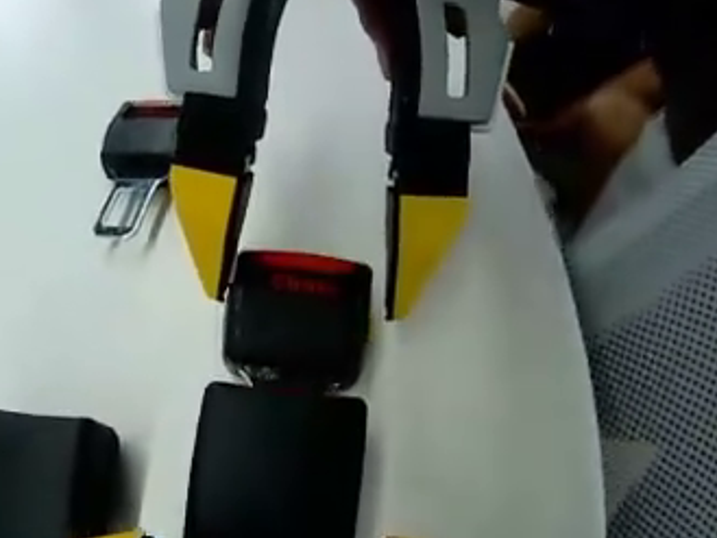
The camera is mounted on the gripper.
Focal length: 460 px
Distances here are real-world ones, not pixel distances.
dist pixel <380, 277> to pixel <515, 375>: 7.0 centimetres
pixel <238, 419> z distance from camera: 12.3 centimetres
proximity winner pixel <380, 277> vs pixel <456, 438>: pixel <456, 438>
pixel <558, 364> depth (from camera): 18.8 centimetres
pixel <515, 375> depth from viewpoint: 18.1 centimetres
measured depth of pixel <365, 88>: 27.7 centimetres
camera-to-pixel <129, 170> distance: 19.8 centimetres
